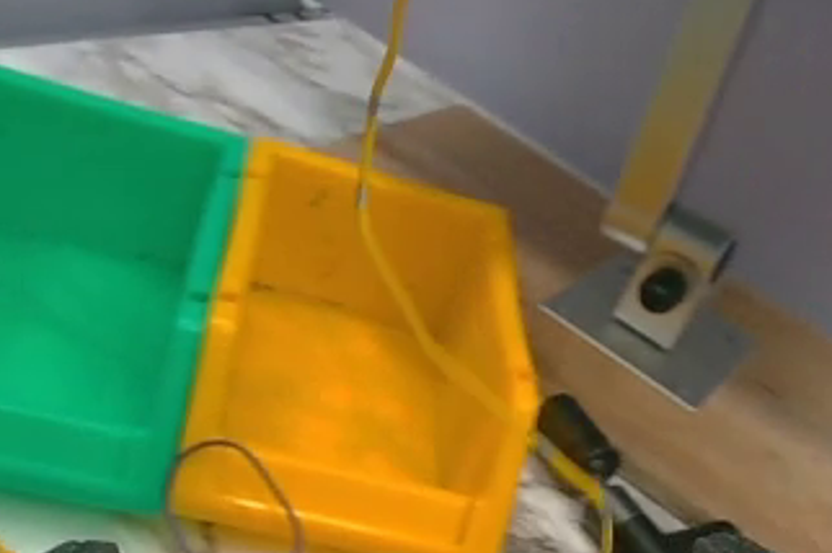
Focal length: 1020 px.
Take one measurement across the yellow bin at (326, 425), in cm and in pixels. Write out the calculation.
Real size ≈ 12.0 cm
Edges: (211, 320), (536, 403)
Size in the image = sqrt((536 - 211)^2 + (403 - 320)^2) = 335 px
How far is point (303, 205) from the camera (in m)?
0.46
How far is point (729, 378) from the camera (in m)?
0.55
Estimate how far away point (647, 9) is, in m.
0.66
